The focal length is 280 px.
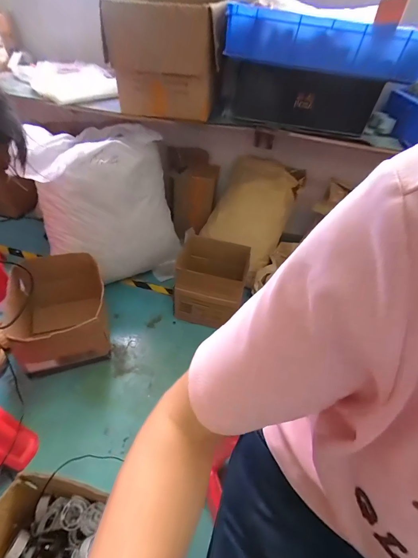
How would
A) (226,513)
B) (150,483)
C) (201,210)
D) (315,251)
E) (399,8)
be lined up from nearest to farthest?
(315,251) → (150,483) → (226,513) → (399,8) → (201,210)

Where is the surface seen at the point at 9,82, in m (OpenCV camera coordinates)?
(-0.804, -0.792, 1.139)

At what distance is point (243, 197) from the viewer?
1.295m

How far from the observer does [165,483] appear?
199mm

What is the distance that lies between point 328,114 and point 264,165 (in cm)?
33.2

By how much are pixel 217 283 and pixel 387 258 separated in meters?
0.903

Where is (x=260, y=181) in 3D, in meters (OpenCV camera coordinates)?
(0.232, -0.434, 1.258)

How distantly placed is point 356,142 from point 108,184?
86.4 cm

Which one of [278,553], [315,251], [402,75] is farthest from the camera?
[402,75]

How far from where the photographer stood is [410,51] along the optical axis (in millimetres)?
829

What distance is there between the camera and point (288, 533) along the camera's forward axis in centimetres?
33.1

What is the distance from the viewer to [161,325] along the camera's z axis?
47.28 inches

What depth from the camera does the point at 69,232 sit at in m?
1.064

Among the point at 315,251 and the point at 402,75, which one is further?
the point at 402,75

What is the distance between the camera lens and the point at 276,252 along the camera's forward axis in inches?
55.54

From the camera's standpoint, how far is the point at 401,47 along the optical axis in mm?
817

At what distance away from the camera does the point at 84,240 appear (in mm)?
1089

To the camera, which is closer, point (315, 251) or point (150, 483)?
point (315, 251)

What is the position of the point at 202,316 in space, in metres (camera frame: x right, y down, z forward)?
(-0.028, 0.156, 1.182)

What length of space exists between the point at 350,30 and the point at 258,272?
83.5 cm

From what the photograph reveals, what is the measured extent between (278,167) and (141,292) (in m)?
0.832

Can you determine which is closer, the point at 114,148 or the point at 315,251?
the point at 315,251

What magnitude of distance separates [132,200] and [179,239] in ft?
1.416
